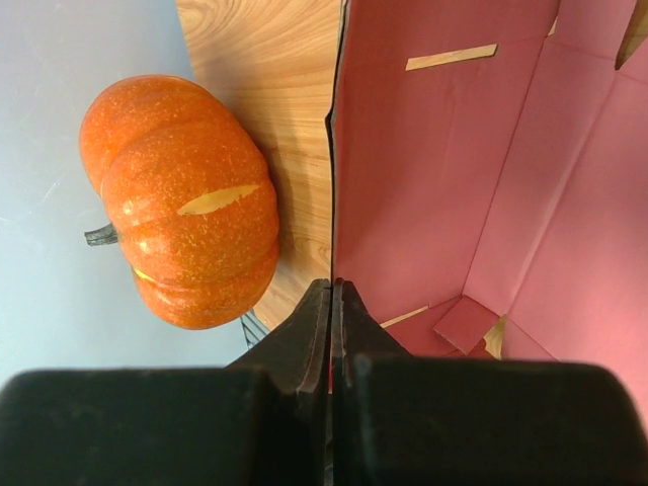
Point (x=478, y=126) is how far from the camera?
15.7 centimetres.

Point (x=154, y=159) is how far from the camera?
30.4 centimetres.

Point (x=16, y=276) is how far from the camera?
49.9 centimetres.

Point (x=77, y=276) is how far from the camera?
53.2 centimetres.

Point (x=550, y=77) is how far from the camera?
15.1 centimetres.

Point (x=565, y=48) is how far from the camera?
14.4 centimetres.

